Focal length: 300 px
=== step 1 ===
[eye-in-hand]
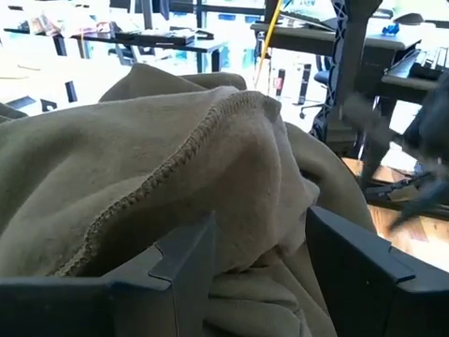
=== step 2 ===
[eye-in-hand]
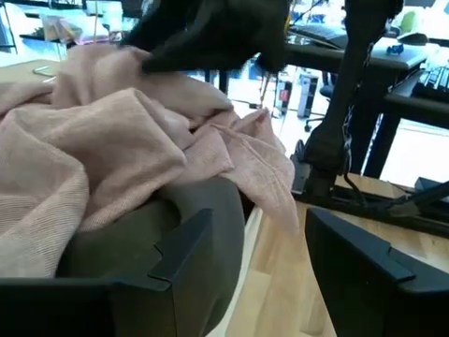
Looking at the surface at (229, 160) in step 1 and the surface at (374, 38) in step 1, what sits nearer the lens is the surface at (229, 160) in step 1.
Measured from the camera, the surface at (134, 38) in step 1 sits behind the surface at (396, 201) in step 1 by 49.7 inches.
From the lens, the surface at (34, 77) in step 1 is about 43.2 inches away.
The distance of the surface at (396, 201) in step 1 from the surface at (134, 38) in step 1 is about 71.2 inches.
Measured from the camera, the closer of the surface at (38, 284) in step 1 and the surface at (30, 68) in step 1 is the surface at (38, 284) in step 1.
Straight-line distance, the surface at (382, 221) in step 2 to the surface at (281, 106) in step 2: 102.6 inches.
